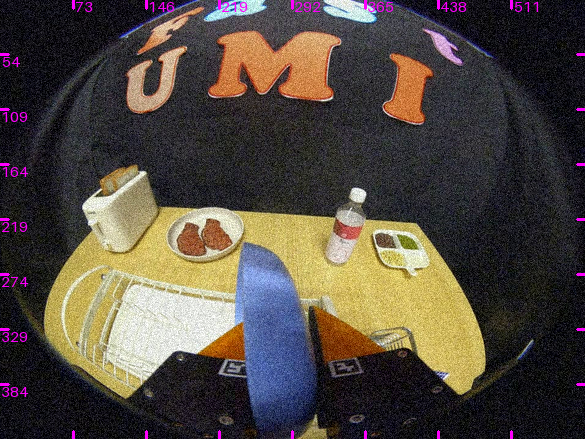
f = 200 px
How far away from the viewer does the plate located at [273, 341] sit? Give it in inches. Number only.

2.8

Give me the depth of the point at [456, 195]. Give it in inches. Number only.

23.3

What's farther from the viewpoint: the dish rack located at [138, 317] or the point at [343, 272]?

point at [343, 272]

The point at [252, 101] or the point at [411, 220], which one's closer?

point at [252, 101]

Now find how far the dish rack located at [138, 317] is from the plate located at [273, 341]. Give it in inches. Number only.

13.7

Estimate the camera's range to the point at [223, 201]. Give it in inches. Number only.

26.5

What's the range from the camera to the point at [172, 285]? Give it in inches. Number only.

10.0

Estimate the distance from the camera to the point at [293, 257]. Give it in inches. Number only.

17.0

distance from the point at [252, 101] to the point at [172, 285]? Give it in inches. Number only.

21.3

